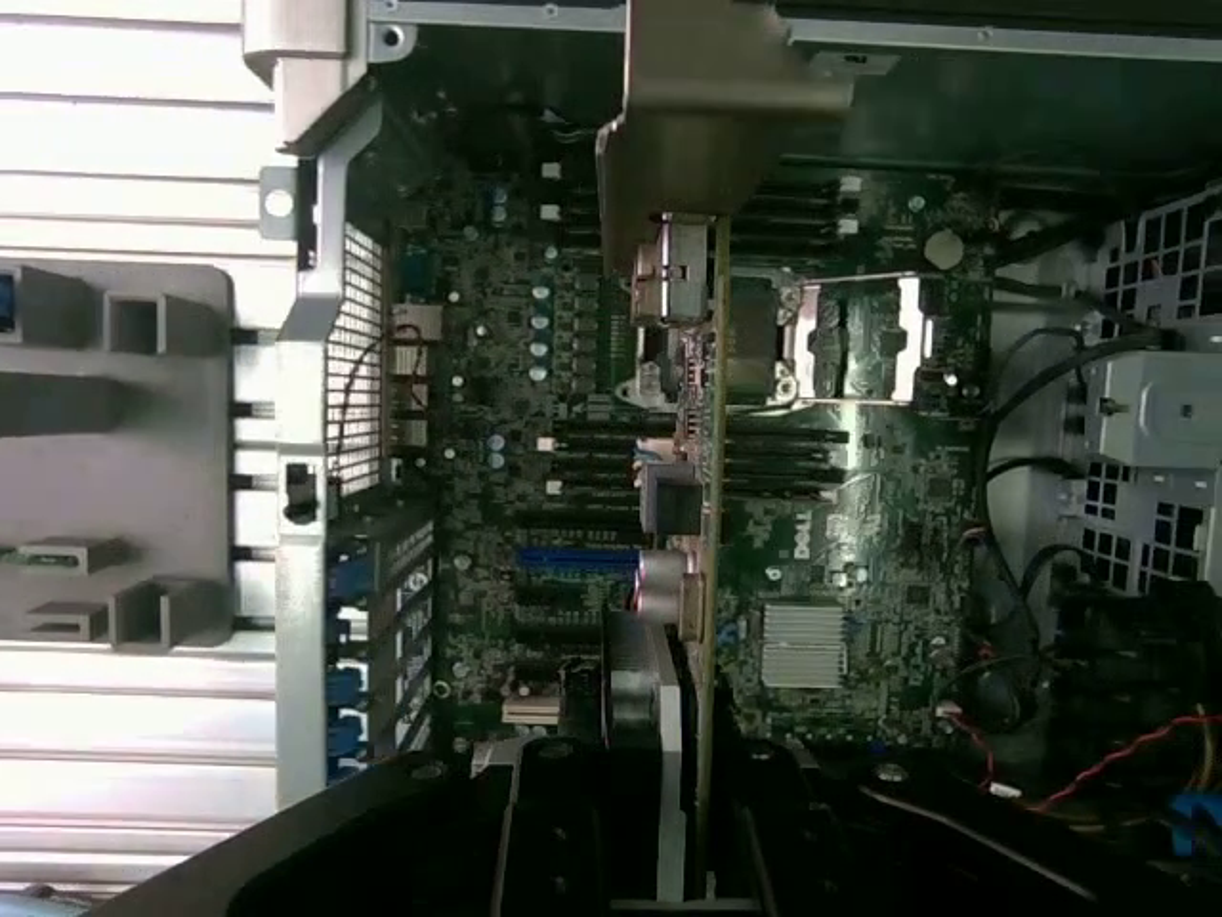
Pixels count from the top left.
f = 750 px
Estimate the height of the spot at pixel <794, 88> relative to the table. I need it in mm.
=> Its height is 323 millimetres.
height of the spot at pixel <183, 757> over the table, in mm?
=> It's 0 millimetres up.
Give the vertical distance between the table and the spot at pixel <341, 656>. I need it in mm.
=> Its height is 125 millimetres.
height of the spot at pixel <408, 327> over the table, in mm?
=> Its height is 49 millimetres.
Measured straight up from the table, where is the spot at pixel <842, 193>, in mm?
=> It's 30 millimetres up.
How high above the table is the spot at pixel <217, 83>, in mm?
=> Its height is 0 millimetres.
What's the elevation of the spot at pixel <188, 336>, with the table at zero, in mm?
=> Its height is 24 millimetres.
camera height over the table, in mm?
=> The camera is at 406 millimetres.
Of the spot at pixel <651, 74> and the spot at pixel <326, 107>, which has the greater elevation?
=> The spot at pixel <651, 74> is higher.
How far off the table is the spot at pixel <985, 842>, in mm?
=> Its height is 324 millimetres.
